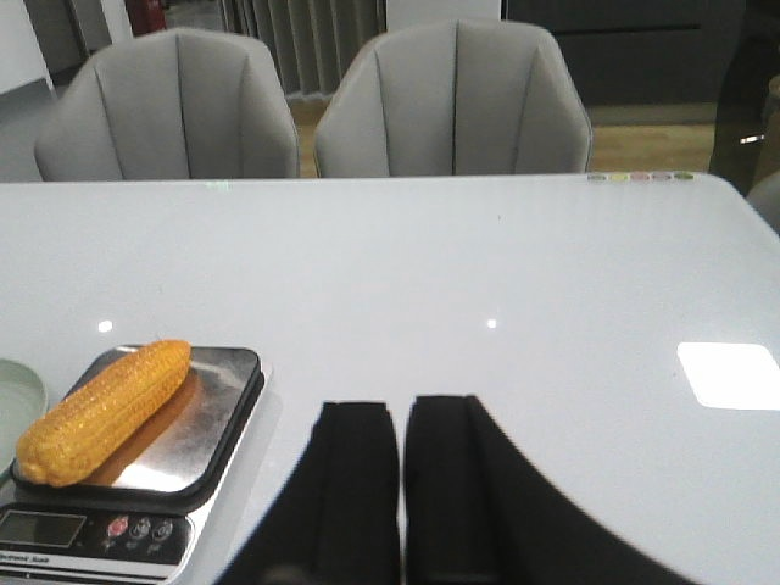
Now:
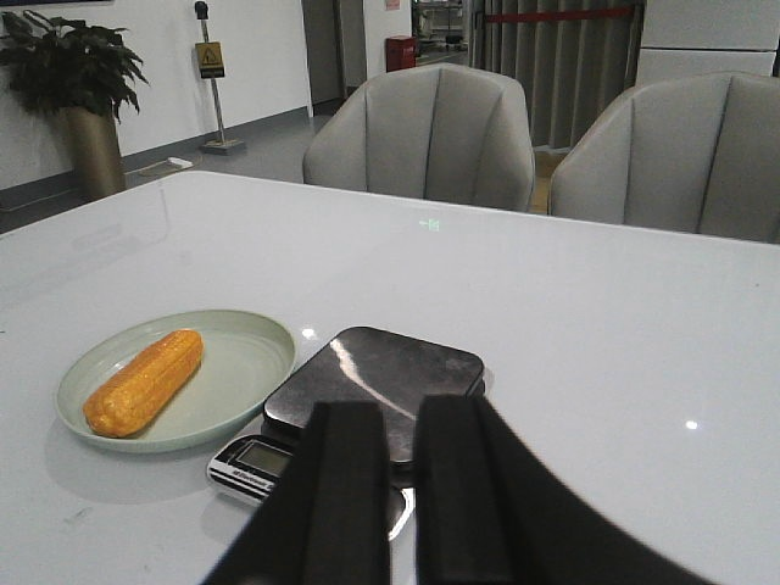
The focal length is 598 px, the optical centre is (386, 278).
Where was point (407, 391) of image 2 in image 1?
[179, 411]
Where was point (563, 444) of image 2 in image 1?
hidden
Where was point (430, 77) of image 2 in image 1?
[167, 45]
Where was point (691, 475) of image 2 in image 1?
hidden
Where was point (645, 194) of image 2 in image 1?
[402, 142]
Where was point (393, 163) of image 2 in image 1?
[146, 143]
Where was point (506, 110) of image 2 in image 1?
[255, 73]
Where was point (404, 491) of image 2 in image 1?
[188, 517]
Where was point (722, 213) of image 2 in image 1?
[469, 150]
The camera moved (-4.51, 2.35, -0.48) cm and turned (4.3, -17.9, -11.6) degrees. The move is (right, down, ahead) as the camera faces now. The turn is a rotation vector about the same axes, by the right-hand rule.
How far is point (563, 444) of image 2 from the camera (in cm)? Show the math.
Same point in image 1: hidden, so can't triangulate
Estimated depth ≈ 45.3 cm
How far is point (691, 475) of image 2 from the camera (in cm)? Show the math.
Same point in image 1: hidden, so can't triangulate
Estimated depth ≈ 42.0 cm
